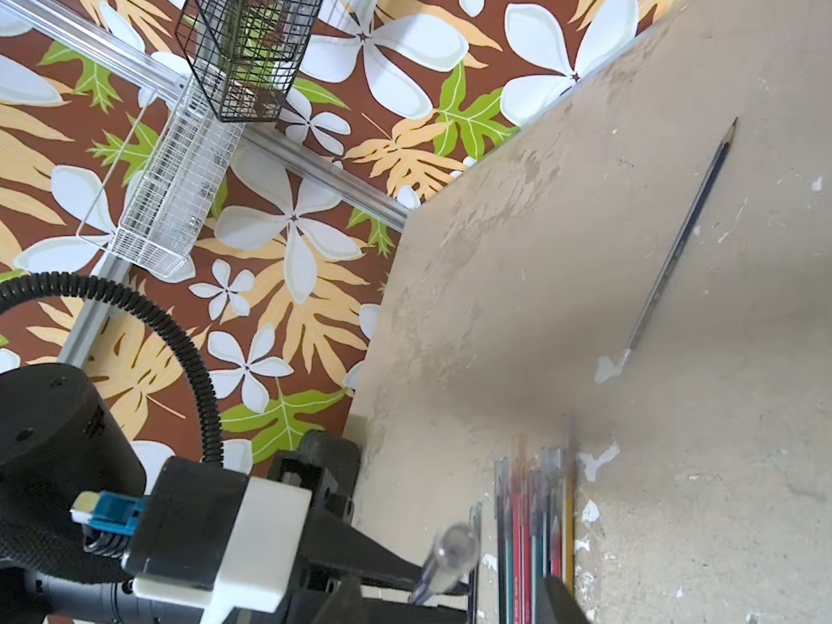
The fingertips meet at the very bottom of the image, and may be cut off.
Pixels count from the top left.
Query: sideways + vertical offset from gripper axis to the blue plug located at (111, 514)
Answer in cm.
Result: 10.6 cm to the left and 2.3 cm down
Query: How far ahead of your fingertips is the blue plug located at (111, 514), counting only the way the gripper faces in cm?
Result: around 4.4 cm
